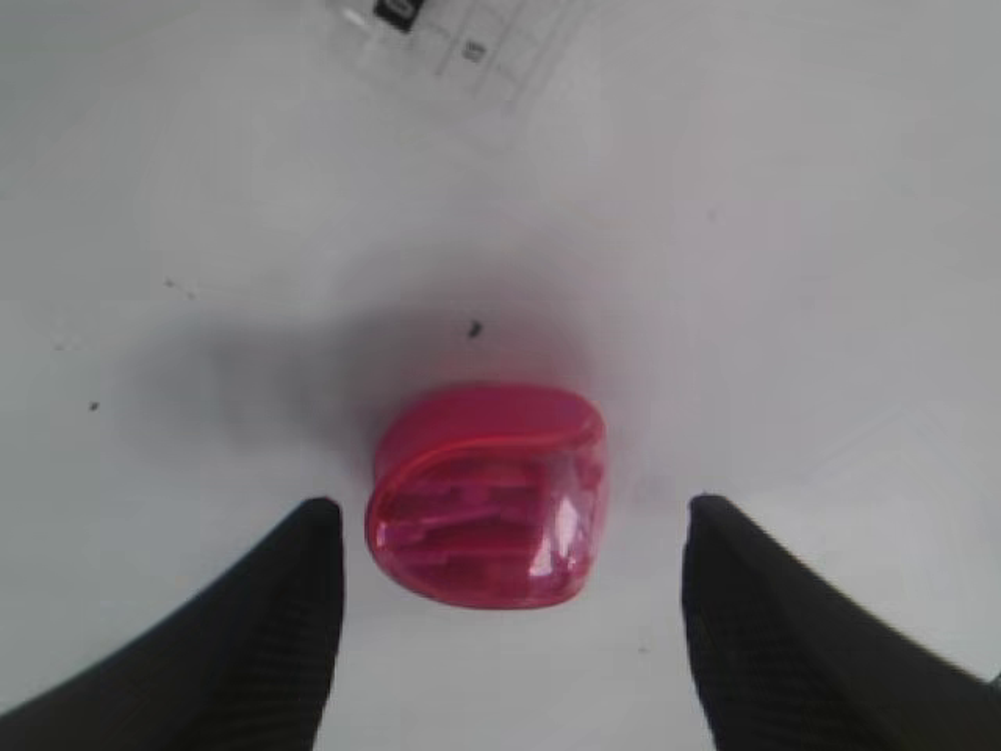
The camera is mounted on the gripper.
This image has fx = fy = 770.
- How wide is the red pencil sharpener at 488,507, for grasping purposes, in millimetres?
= 38
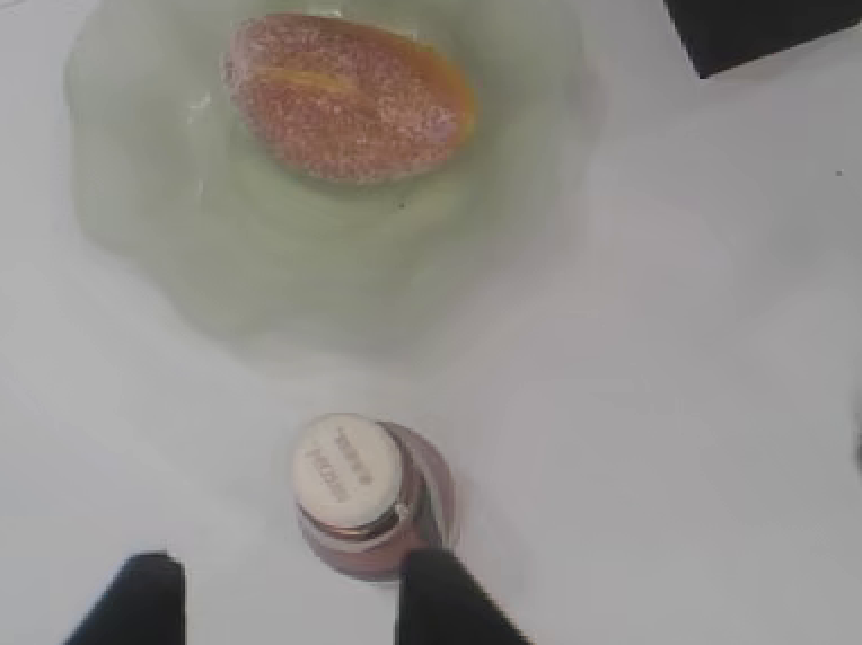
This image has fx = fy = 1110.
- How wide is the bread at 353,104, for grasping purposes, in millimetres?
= 64
